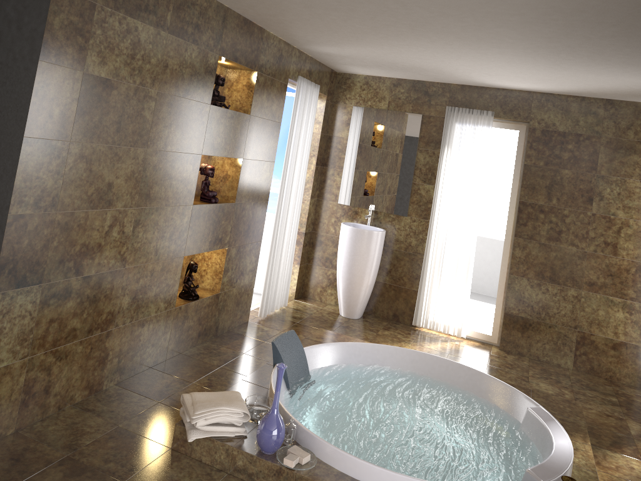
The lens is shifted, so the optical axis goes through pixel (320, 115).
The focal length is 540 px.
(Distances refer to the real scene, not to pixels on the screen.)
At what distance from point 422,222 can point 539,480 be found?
3039 mm

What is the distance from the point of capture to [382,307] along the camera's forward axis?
5.58 meters

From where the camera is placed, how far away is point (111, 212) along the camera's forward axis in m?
3.05

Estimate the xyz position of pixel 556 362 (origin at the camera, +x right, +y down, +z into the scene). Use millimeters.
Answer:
(2162, 2252, 4950)

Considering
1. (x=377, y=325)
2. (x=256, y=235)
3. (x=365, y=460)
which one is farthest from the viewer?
(x=377, y=325)

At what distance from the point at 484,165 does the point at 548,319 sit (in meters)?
1.52

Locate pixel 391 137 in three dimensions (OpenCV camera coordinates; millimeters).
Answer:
(756, 228, 5758)

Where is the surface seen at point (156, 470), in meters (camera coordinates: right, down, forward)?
(-0.76, 1.64, 2.51)

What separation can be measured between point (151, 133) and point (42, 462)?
1.70 metres

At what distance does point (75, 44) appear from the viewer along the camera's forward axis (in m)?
2.68

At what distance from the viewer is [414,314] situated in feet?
17.7

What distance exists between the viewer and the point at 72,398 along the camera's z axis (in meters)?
2.95

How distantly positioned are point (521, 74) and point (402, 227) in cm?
201

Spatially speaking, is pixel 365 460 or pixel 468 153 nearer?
pixel 365 460

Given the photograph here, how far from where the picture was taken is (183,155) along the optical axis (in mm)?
3615

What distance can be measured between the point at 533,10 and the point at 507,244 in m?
3.12

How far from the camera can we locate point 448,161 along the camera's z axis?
18.0 feet

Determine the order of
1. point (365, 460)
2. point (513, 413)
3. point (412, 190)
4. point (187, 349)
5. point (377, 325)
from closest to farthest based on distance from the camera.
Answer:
point (365, 460)
point (513, 413)
point (187, 349)
point (377, 325)
point (412, 190)

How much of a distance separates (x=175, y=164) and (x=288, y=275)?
2.31 meters

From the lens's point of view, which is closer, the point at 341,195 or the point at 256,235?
the point at 256,235

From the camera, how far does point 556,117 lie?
5.21 m

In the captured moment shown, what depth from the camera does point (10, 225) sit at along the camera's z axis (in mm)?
2465

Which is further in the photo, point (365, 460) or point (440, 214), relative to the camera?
point (440, 214)
